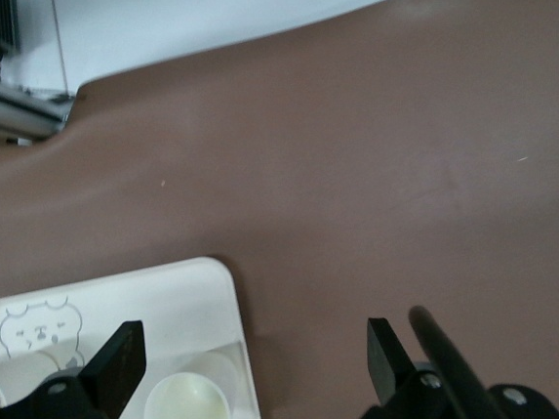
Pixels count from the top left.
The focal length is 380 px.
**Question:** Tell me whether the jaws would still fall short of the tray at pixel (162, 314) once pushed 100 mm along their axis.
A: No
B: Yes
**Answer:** B

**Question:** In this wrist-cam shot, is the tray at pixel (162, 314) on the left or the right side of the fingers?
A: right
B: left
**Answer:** B

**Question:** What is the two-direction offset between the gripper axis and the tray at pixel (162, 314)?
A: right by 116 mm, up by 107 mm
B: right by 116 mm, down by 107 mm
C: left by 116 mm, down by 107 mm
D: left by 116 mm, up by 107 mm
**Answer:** C

